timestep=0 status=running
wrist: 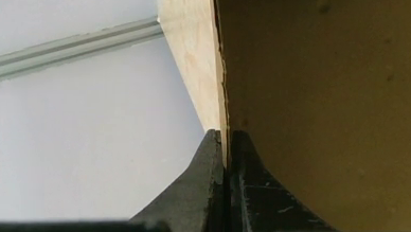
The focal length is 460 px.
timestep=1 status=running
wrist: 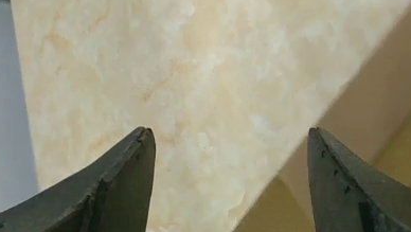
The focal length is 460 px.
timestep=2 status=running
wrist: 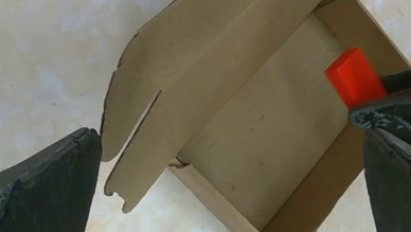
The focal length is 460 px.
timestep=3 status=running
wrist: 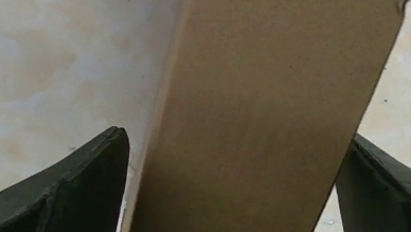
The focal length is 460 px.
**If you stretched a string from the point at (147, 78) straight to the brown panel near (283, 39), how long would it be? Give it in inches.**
about 4.8 inches

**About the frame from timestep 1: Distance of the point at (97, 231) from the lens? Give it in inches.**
about 3.6 inches

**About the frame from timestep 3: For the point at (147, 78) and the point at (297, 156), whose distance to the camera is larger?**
the point at (147, 78)

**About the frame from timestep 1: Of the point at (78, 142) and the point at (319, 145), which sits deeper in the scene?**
the point at (78, 142)

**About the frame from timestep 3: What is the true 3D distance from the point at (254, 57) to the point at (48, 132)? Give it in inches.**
about 5.8 inches

